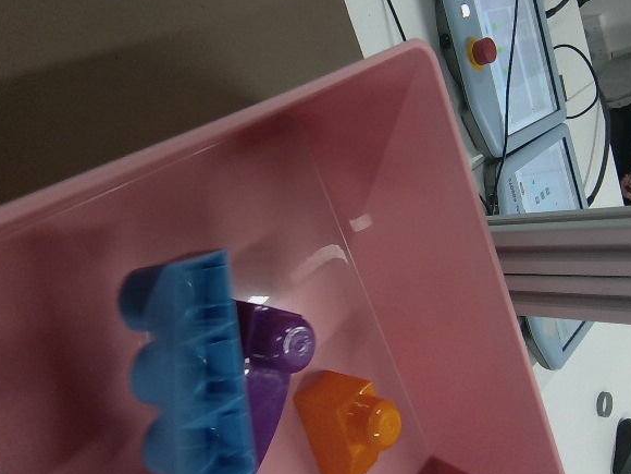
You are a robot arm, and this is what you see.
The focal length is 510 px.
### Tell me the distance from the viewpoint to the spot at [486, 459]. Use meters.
It's about 0.349 m away.

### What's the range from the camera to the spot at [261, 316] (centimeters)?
24.0 cm from the camera.

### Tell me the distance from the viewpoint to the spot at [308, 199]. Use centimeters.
31.6 cm from the camera.

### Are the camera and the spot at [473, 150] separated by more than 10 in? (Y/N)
Y

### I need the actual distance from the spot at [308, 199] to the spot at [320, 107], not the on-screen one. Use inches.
Around 2.3 in, point to point.

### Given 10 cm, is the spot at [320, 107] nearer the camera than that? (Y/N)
N

